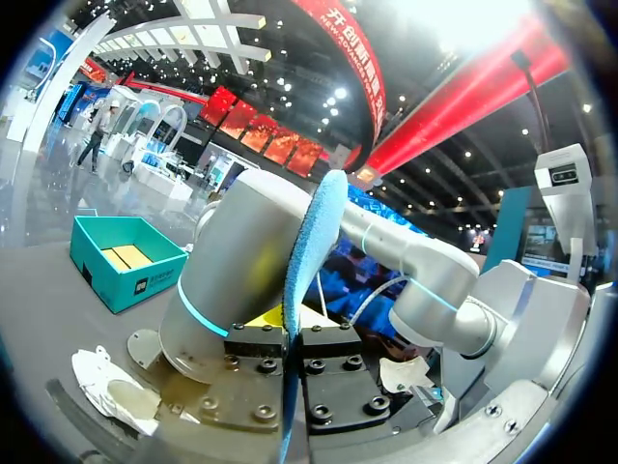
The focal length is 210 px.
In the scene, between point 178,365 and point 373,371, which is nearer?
point 178,365

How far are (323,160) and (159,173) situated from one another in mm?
5259

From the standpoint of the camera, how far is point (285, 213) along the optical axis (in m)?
0.125

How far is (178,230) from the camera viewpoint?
10.654ft

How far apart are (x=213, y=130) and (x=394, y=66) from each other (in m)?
5.792

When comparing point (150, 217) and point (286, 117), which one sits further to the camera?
point (286, 117)

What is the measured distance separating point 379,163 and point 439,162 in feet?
6.586

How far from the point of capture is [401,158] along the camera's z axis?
198.60 inches

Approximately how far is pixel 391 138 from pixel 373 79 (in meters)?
1.865

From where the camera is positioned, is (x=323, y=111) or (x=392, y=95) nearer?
(x=392, y=95)

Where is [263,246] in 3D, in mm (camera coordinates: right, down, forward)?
(-24, 10, 125)

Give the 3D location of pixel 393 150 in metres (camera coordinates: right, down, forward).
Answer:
(2.545, -2.254, 4.983)

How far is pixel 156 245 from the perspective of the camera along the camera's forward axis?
682 millimetres

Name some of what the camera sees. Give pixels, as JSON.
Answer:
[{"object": "insole", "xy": [309, 252]}]

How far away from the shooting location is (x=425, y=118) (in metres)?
3.555

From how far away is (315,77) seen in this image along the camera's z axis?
424.0 cm

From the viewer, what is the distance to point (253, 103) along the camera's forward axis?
6.019 metres

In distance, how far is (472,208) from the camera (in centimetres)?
516.2
